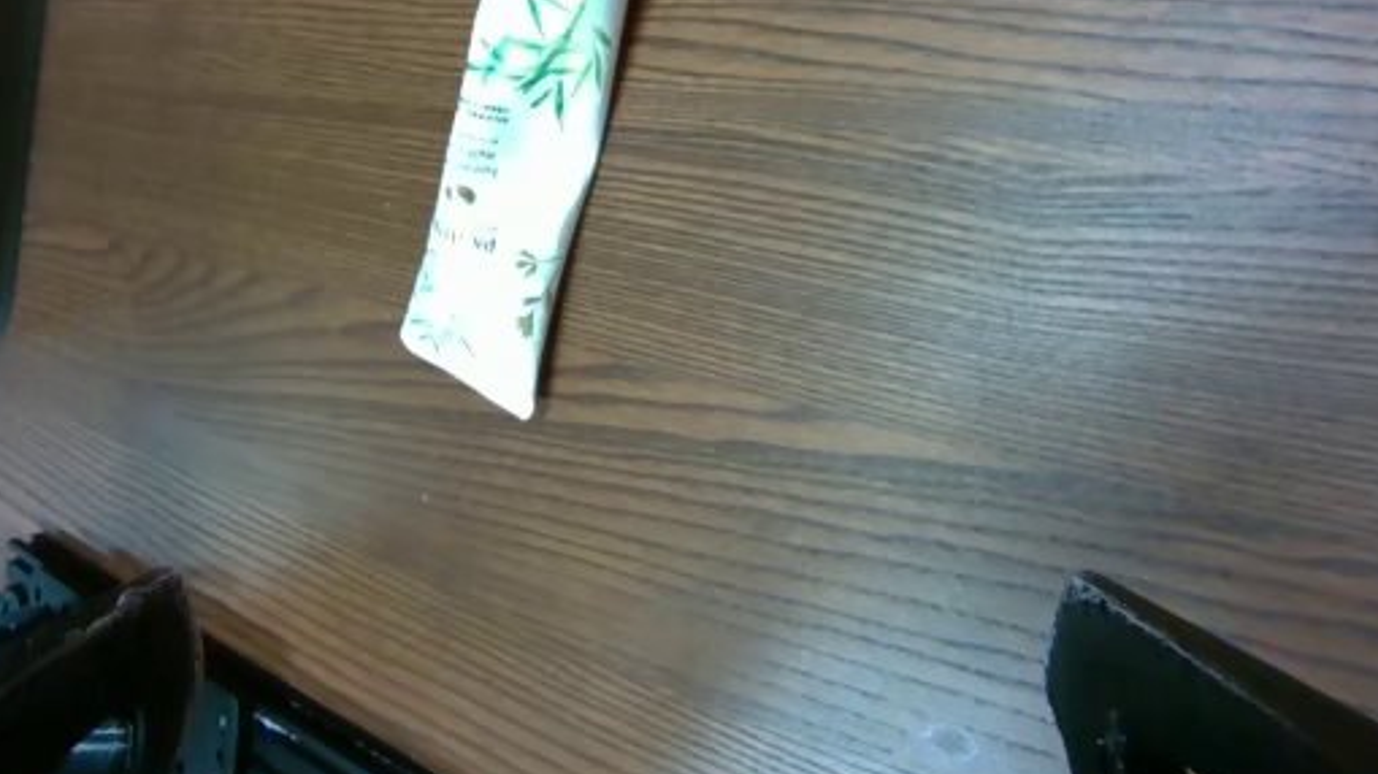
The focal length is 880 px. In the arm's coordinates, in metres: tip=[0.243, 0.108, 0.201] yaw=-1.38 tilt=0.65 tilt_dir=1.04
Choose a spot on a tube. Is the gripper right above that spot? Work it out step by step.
Tube: at (548, 28)
Where the gripper would land: (952, 399)
Gap right in the picture ≈ -0.132 m
Gap up in the picture ≈ 0.126 m
Picture right, in the arm's axes = (cos(yaw), sin(yaw)) = (cos(-1.38), sin(-1.38)) = (0.190, -0.982)
Picture up, in the arm's axes = (-sin(yaw), cos(yaw)) = (0.982, 0.190)
Move = gap right · picture right + gap up · picture up = -0.132 · (0.190, -0.982) + 0.126 · (0.982, 0.190) = (0.099, 0.154) m
Goal = tip + move = (0.243, 0.108) + (0.099, 0.154) = (0.342, 0.262) m
Length of the move = √(0.099² + 0.154²) = 0.183 m
Lined up (within 0.02 m)? 0.183 ≥ 0.02, so no
